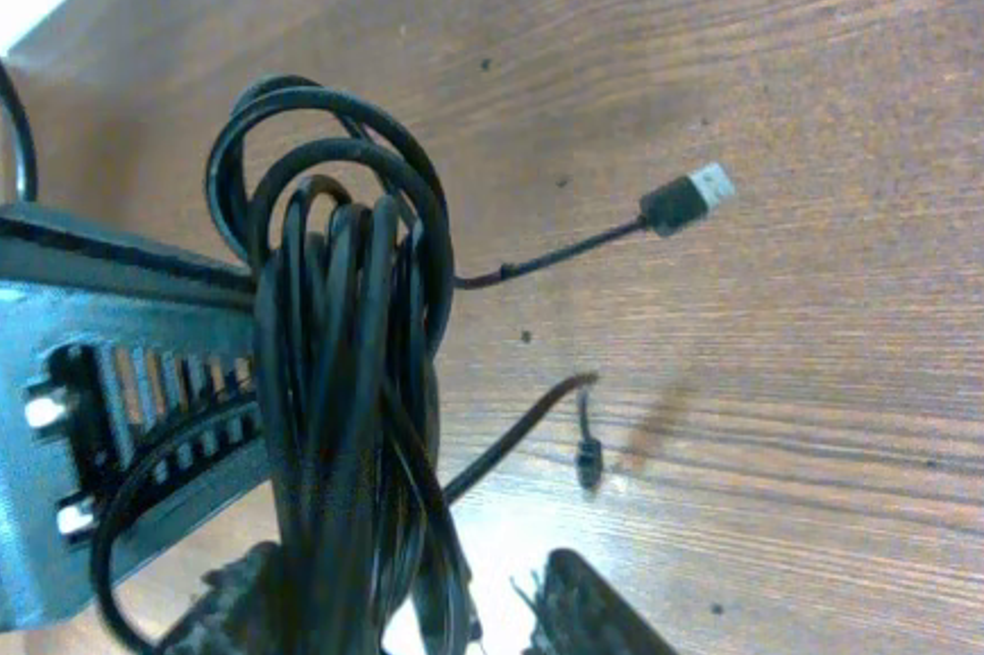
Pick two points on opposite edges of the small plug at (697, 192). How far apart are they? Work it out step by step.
True size ≈ 3.6 cm
Endpoints: (644, 221), (726, 177)
Apparent size = √((726 - 644)² + (221 - 177)²) = 93 px
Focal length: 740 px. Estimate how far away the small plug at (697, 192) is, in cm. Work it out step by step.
Distance from the camera = focal length · true size / apparent size = 740 · 3.6 / 93 = 28.6 cm
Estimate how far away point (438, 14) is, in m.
0.39
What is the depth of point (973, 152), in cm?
23.1
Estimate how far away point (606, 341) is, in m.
0.32
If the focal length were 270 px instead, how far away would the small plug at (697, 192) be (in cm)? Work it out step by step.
Distance from the camera = focal length · true size / apparent size = 270 · 3.6 / 93 = 10.5 cm
